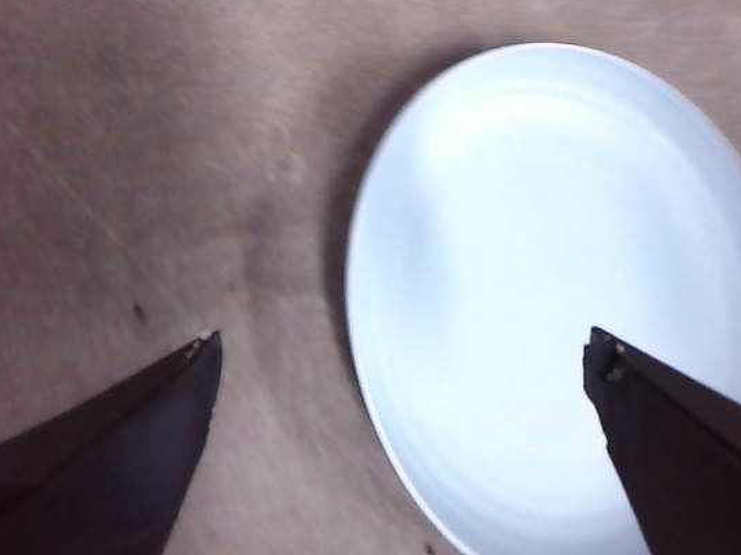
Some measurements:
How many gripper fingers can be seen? Two gripper fingers can be seen.
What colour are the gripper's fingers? The gripper's fingers are black.
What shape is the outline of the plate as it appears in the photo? Oval
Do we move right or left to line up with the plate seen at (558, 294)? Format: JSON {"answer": "right"}
